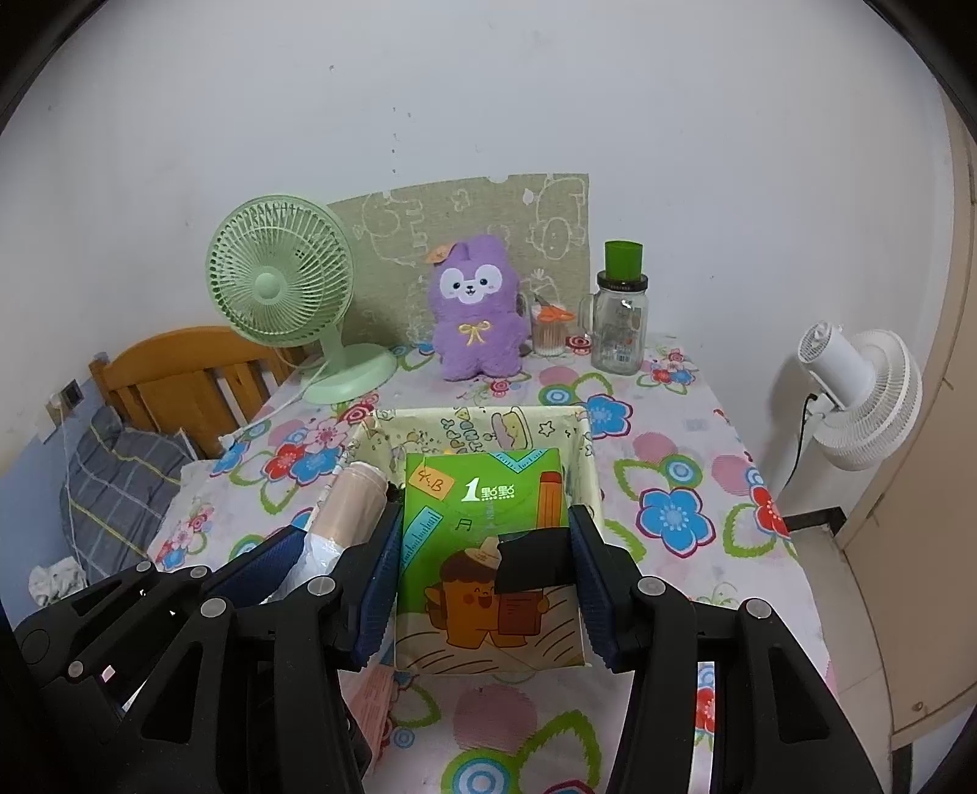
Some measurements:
Prompt: In an unaltered print of this photo, which half, right or left, should you tell a friend to check for the green desk fan?
A: right
B: left
Response: B

Prompt: If x runs from the photo's left edge rightward, is the green lid's x minus the green desk fan's x positive?
A: yes
B: no
Response: A

